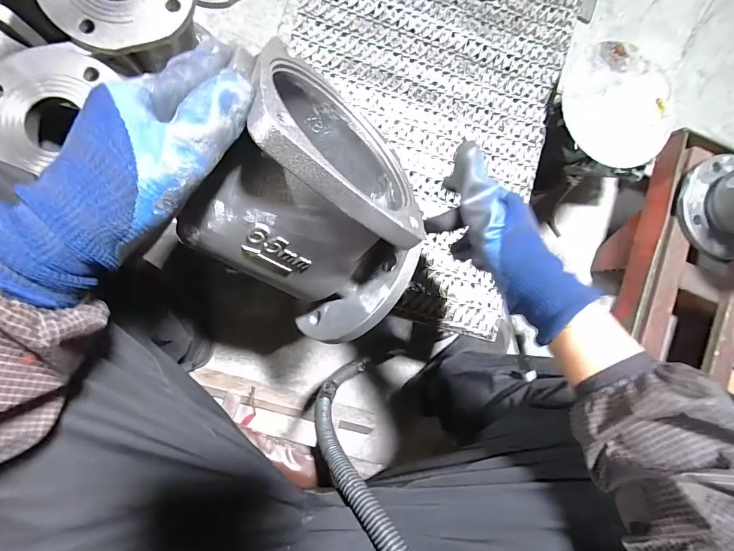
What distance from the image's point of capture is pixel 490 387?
458 mm

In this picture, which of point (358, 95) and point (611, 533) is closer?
point (611, 533)

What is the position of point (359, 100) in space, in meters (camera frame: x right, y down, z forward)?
(-0.010, -0.231, 0.488)

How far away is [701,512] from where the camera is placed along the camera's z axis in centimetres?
19.1

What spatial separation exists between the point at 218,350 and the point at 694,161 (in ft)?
2.97

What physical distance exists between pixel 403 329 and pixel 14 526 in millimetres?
541

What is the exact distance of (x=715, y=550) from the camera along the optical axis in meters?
0.20

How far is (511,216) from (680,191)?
59.4 centimetres

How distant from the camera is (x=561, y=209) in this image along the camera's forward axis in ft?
2.47

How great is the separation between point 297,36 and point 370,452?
65.6 cm

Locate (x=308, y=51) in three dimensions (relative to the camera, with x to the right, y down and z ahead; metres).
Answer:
(-0.077, -0.293, 0.484)

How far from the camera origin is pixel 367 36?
496mm

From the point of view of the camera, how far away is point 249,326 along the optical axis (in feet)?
2.08

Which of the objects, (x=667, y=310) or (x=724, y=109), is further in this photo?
(x=724, y=109)

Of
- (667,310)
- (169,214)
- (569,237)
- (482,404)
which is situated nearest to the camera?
(169,214)

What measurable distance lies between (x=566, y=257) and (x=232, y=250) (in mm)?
723

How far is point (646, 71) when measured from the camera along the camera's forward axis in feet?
1.66

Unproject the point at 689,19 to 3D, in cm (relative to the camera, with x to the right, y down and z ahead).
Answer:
(69.8, -55.3, 79.9)

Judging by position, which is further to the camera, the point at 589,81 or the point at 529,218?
the point at 589,81

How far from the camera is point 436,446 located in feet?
2.03

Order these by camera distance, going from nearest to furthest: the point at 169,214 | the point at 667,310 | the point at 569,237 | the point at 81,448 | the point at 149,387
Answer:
1. the point at 169,214
2. the point at 81,448
3. the point at 149,387
4. the point at 667,310
5. the point at 569,237

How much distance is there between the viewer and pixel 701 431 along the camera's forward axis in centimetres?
21.1

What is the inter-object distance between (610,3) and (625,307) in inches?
25.28
